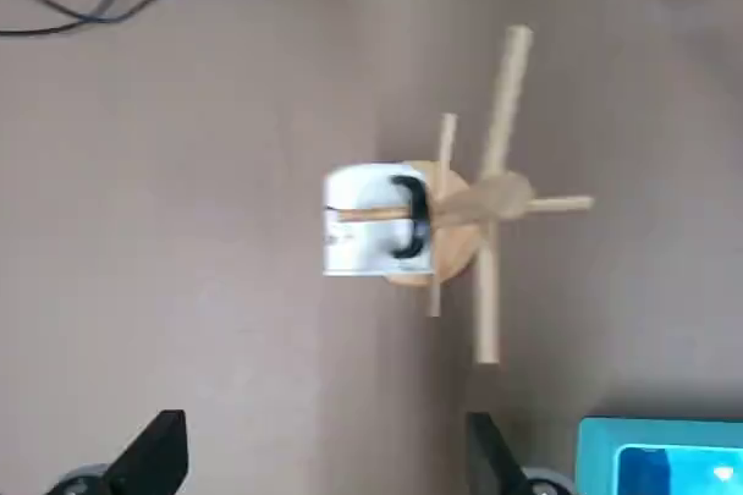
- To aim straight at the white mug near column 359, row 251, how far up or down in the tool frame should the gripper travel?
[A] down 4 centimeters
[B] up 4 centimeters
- [B] up 4 centimeters
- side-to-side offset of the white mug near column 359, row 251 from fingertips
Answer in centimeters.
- Right 1 centimeter.
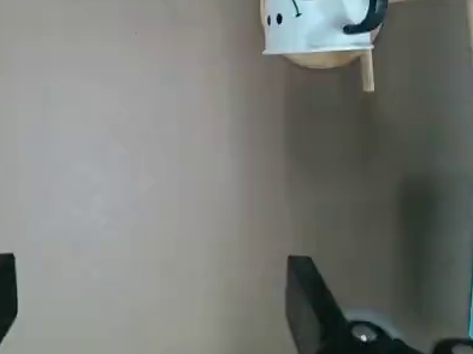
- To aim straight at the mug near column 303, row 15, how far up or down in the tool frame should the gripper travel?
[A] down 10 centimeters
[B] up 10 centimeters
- [B] up 10 centimeters
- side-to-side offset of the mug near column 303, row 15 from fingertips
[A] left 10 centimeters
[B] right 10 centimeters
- [B] right 10 centimeters
